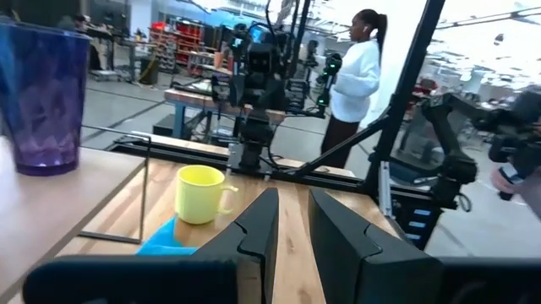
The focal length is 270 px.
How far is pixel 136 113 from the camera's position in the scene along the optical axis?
3891mm

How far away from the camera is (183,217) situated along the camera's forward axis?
51.2 cm

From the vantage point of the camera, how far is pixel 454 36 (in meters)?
4.374

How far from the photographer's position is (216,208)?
1.742ft

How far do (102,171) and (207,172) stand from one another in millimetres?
218

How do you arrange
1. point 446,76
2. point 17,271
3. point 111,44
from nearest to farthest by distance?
point 17,271, point 446,76, point 111,44

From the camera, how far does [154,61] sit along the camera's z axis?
17.316 ft

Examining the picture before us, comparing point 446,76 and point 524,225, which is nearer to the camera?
point 524,225

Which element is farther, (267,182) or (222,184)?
(267,182)

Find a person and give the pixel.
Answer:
(355, 76)

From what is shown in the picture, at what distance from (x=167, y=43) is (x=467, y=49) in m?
5.197

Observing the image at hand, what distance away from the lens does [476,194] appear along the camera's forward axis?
3831 mm

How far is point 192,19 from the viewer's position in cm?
500.7

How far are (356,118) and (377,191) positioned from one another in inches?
61.02

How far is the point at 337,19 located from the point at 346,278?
452.9 cm

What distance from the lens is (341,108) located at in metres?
2.225

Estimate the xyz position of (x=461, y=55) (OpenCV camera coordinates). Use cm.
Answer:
(307.2, -160.6, 438.4)

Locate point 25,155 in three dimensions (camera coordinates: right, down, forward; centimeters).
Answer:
(-26.8, 0.2, 29.4)
